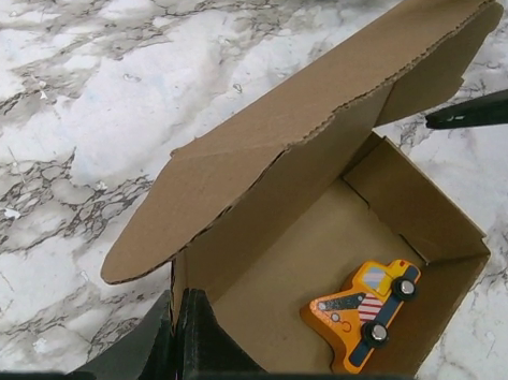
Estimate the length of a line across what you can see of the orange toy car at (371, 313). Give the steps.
True size ≈ 4.1 cm
Endpoints: (347, 280), (388, 337)
Apparent size = √((388 - 347)² + (337 - 280)²) = 70 px
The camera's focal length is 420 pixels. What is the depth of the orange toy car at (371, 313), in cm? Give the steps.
Distance = focal length × true size / apparent size = 420 × 4.1 / 70 = 24.6 cm
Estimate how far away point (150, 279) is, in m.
0.25
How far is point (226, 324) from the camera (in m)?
0.25
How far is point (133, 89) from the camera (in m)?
0.29
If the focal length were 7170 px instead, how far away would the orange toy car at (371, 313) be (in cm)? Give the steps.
Distance = focal length × true size / apparent size = 7170 × 4.1 / 70 = 420.0 cm
